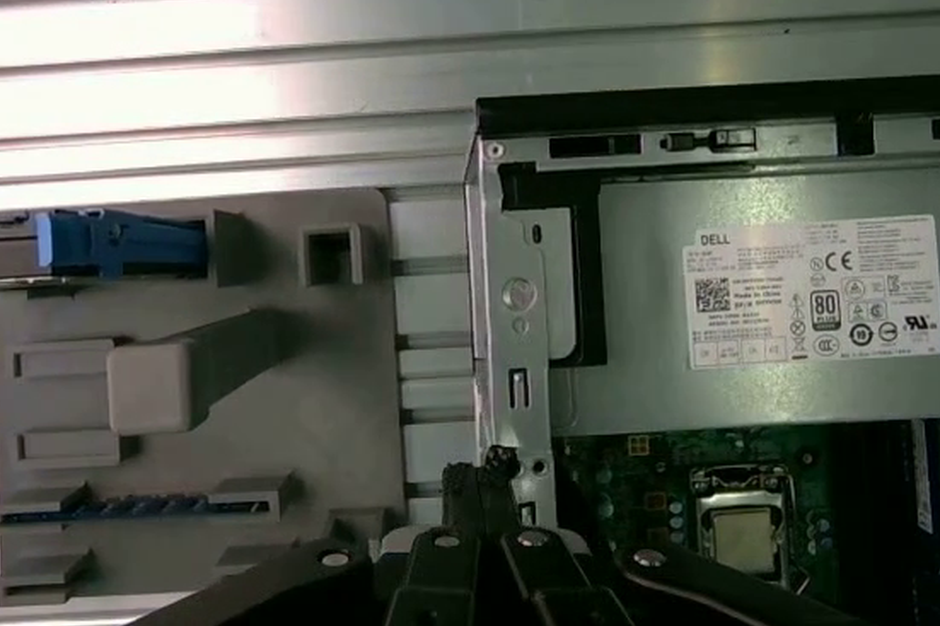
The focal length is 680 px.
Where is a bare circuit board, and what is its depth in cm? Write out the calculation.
Location: (650, 485)
Opposite edges: (601, 525), (833, 513)
Span in the image = √((833 - 601)² + (525 - 513)²) = 232 px
Real span ≈ 11.8 cm
Distance from the camera = focal length · real span / span in the image = 680 · 11.8 / 232 = 34.6 cm
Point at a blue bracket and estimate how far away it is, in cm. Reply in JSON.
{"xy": [82, 243], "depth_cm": 21.4}
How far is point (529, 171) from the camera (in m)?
0.20
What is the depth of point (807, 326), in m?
0.20
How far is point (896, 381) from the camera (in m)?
0.20
